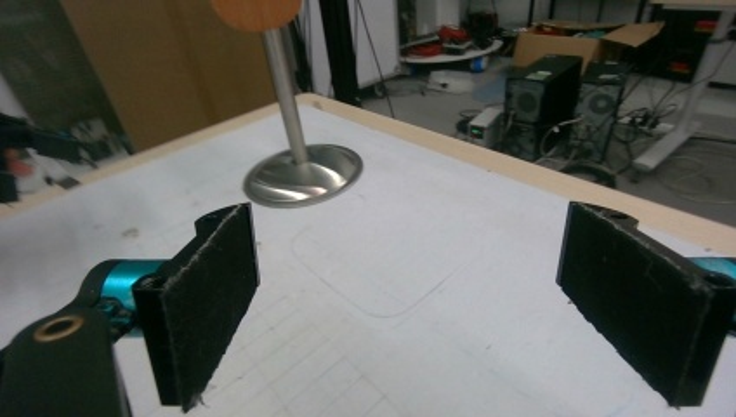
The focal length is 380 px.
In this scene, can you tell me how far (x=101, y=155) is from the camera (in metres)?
1.975

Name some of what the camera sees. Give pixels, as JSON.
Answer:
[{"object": "wooden spatula", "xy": [256, 11]}]

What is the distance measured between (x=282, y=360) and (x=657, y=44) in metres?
2.847

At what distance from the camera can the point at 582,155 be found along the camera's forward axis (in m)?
1.599

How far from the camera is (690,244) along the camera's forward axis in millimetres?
301

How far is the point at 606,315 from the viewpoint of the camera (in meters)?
0.084

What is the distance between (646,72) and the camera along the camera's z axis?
2312mm

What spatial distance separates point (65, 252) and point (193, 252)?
42.9cm

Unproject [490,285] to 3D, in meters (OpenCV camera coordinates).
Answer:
(0.094, 0.060, 0.290)

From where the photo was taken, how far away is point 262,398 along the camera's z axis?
0.778 ft

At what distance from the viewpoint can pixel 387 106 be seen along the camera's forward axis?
7.898 feet

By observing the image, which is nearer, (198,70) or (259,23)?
(259,23)

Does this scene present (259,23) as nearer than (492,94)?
Yes

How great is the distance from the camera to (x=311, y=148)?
50.6 centimetres

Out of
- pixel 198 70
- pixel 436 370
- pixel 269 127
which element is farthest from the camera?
pixel 198 70

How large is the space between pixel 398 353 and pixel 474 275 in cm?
9.2

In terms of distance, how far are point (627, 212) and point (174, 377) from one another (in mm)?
388

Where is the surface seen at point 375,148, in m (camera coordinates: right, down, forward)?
(0.011, -0.079, 0.503)
